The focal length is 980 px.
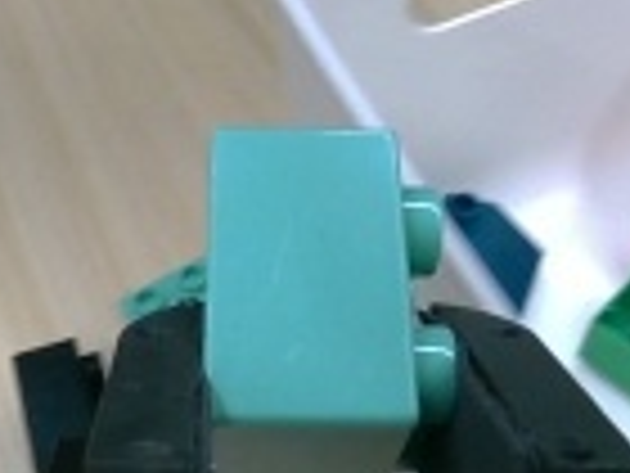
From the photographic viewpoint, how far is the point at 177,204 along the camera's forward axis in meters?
0.34

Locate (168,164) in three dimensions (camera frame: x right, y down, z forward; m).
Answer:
(-0.054, -0.026, 0.357)

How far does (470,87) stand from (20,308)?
0.526 feet

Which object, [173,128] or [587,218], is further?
[173,128]

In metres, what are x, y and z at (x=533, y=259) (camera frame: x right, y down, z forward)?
(0.064, 0.007, 0.298)

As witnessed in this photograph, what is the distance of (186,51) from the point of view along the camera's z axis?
0.39 meters

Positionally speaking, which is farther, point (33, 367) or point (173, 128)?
point (173, 128)

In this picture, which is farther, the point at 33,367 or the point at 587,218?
the point at 587,218

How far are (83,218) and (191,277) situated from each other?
6.3 centimetres

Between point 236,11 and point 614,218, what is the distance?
0.17 metres

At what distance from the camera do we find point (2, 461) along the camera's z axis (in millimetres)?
286

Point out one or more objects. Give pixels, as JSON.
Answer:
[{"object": "teal block", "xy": [308, 290]}]

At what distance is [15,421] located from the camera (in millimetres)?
295

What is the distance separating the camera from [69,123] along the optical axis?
370 millimetres

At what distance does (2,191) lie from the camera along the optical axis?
1.152 feet

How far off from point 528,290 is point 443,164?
0.05m

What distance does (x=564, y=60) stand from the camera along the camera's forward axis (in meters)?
0.30

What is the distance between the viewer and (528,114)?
307 mm
